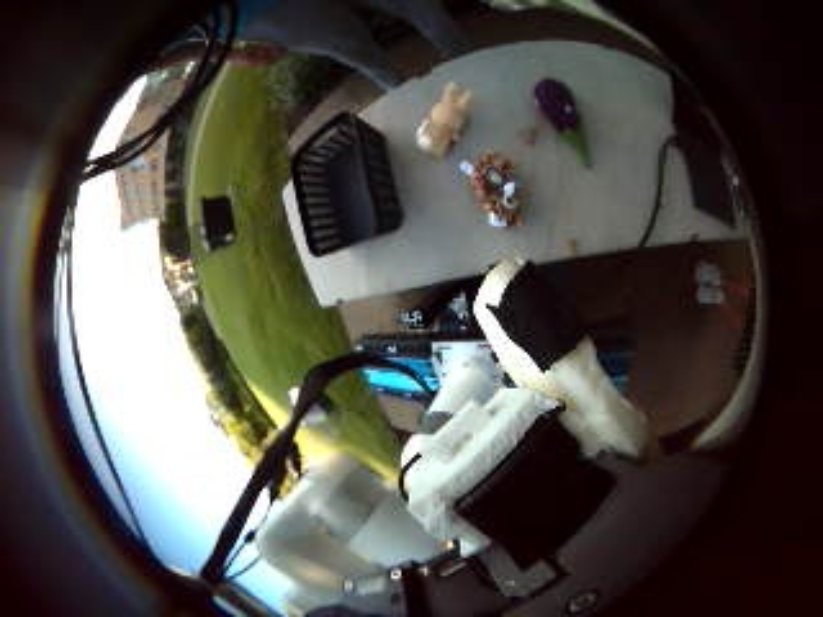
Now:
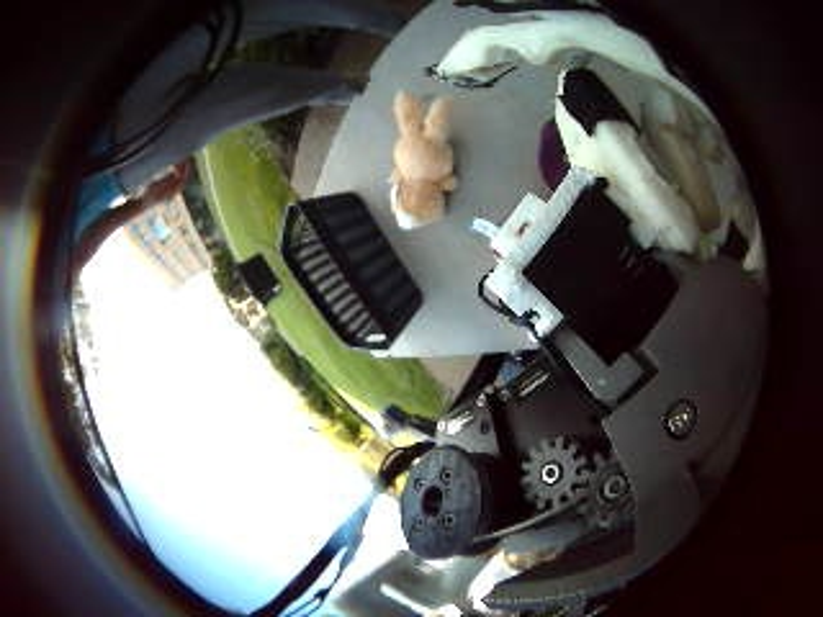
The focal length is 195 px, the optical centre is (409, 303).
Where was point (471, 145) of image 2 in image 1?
[474, 124]
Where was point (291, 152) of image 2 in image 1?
[303, 113]
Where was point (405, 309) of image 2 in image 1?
[390, 217]
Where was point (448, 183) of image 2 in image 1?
[455, 136]
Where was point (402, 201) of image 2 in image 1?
[428, 131]
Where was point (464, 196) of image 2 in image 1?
[460, 148]
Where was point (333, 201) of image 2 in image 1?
[368, 126]
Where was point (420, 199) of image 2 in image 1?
[439, 133]
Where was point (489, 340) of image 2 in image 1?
[450, 263]
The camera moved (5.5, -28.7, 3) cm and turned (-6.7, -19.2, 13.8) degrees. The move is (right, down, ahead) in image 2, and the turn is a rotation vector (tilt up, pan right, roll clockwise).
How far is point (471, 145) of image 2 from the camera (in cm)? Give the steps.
In image 1: (474, 124)
Lens distortion: too large to triangulate
Depth by eye ≈ 20.8 cm
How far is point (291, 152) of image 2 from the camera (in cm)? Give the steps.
In image 1: (303, 113)
Lens distortion: too large to triangulate
Depth by eye ≈ 115.0 cm
